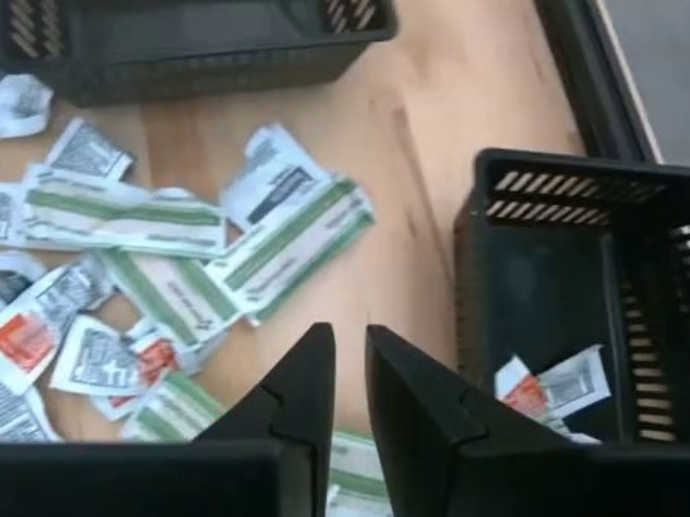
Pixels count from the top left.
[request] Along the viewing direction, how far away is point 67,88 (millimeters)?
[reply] Approximately 193 millimeters.
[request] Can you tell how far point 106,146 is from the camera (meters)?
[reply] The depth is 0.204 meters.
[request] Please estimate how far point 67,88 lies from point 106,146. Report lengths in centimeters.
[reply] About 2.7 centimeters apart.
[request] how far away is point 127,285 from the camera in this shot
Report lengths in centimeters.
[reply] I'd say 19.9 centimeters.
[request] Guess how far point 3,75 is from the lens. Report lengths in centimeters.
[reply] Maybe 21.0 centimeters.
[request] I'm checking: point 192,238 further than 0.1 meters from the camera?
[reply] yep
